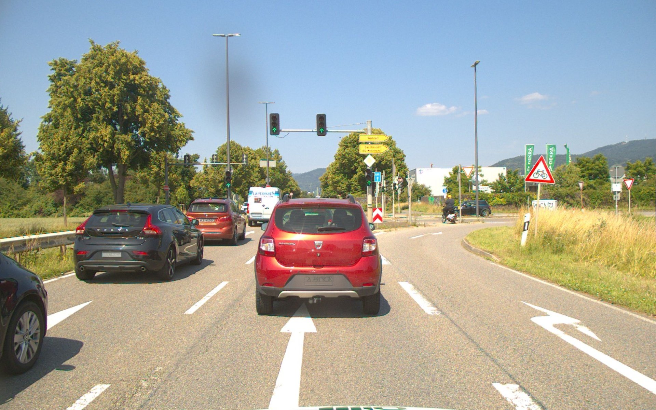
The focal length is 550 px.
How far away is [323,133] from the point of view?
37.0 m

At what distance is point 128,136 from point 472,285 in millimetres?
49574

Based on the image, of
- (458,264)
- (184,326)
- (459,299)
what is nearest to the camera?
(184,326)

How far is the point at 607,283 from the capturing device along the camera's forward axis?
10025 mm

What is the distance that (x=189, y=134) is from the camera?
56.9 metres

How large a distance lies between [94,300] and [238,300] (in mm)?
2213

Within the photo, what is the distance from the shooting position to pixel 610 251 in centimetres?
1317

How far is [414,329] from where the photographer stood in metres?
6.66

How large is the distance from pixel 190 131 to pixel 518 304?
172 ft

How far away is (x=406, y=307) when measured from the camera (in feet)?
26.3

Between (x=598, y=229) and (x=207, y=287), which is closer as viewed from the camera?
(x=207, y=287)

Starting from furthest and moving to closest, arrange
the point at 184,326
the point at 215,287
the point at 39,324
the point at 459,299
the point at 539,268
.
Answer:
the point at 539,268 → the point at 215,287 → the point at 459,299 → the point at 184,326 → the point at 39,324

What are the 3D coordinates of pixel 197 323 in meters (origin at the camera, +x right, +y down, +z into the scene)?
(-1.71, 1.46, 6.92)

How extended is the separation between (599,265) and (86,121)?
5146 cm

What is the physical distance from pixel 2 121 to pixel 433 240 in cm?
2752

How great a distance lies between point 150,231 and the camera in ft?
33.0

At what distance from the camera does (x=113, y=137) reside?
2094 inches

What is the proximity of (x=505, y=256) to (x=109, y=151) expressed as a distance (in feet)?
155

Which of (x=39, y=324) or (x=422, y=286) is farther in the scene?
(x=422, y=286)

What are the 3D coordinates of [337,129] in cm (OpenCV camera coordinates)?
(30, -464, 3735)

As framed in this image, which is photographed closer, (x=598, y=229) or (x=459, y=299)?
(x=459, y=299)

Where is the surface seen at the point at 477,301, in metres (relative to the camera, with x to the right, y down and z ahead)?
(2.25, 1.48, 8.59)

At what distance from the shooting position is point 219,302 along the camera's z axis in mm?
8321
